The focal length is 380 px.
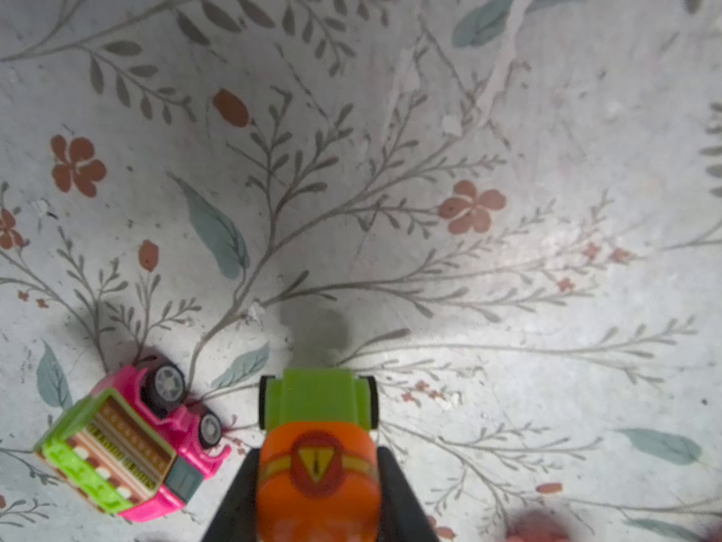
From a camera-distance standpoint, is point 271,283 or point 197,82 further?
point 271,283

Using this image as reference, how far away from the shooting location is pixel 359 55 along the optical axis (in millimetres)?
83

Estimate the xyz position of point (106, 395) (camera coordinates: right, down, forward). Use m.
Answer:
(-0.073, 0.033, 0.105)

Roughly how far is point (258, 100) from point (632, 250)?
9.6 cm

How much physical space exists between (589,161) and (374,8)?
57mm

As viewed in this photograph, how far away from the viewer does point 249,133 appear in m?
0.091

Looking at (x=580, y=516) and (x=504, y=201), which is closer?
(x=504, y=201)

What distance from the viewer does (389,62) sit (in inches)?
3.29

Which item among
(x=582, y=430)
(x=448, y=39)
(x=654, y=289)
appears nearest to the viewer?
(x=448, y=39)

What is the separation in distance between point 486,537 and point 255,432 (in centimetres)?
9.6

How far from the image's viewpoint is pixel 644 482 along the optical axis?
13.9 cm

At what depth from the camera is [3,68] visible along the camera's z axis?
0.279 ft

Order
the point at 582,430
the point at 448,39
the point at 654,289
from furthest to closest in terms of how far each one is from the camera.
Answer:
the point at 582,430
the point at 654,289
the point at 448,39

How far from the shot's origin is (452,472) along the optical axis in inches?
5.61

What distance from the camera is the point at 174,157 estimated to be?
0.310 feet

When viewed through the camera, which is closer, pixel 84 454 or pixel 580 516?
pixel 84 454

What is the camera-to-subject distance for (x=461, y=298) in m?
0.110

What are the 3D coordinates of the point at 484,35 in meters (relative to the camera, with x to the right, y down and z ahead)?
(0.025, -0.046, 0.081)

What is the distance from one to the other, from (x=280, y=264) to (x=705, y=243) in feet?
0.339

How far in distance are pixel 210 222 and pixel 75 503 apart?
0.161 meters

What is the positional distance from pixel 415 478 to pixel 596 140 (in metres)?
0.115

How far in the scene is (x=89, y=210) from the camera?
0.102 meters

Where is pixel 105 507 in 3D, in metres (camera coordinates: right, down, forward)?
(-0.076, 0.065, 0.109)
